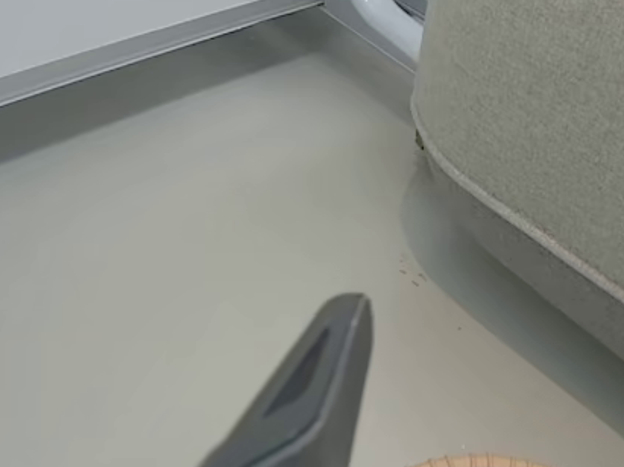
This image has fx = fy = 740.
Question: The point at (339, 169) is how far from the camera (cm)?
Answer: roughly 66.9 cm

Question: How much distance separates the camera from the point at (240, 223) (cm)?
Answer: roughly 61.4 cm

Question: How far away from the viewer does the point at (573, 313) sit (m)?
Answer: roughly 0.442 m

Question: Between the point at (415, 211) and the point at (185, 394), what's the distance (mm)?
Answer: roughly 247 mm

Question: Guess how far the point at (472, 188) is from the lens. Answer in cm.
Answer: roughly 45.7 cm

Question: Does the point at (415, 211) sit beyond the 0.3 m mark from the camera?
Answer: yes

